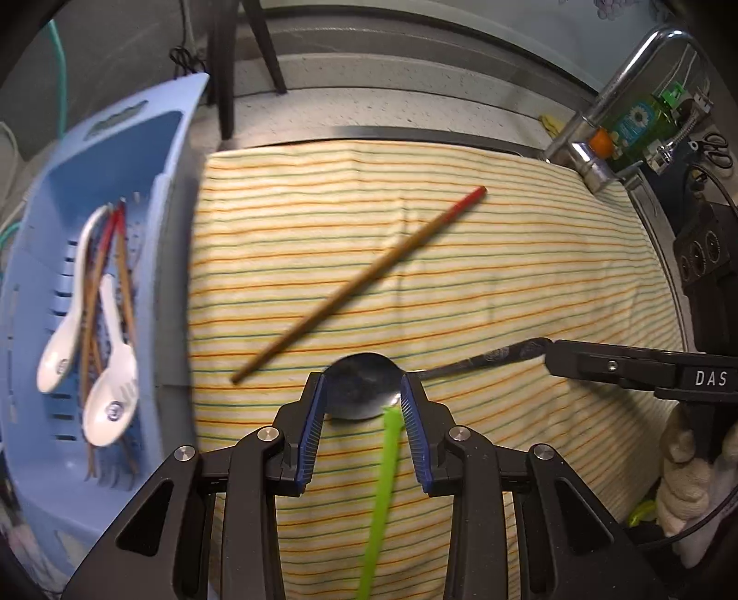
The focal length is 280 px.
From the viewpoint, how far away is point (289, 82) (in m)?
0.255

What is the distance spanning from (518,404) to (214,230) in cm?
21.9

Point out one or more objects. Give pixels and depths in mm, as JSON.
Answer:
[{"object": "pale blue plastic basket", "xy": [151, 153], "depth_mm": 154}, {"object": "single red-tipped wooden chopstick", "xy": [359, 284], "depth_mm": 159}, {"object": "dull grey metal spoon", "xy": [369, 383], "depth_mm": 144}, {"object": "yellow striped cloth", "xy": [461, 286], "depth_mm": 171}, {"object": "lime green plastic spoon handle", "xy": [385, 485], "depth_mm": 128}]

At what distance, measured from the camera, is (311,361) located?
0.144m

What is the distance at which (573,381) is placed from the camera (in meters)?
0.162

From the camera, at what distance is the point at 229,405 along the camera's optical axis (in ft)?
0.427

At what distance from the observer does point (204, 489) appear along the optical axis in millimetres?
61

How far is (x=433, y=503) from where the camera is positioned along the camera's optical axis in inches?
5.06

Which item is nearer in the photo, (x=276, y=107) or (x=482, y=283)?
(x=482, y=283)

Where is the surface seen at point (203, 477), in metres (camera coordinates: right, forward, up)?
(-0.046, 0.061, -0.048)

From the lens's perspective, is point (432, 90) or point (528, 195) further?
point (432, 90)

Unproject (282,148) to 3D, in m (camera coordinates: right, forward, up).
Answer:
(-0.060, 0.179, 0.116)

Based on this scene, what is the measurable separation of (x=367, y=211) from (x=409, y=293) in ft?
0.198

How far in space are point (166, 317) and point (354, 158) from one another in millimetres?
162

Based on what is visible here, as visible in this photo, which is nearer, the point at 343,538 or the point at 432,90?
the point at 343,538

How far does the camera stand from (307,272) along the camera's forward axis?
159 millimetres

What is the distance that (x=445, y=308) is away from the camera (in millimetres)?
165

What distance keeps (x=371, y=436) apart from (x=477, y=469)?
0.273 ft
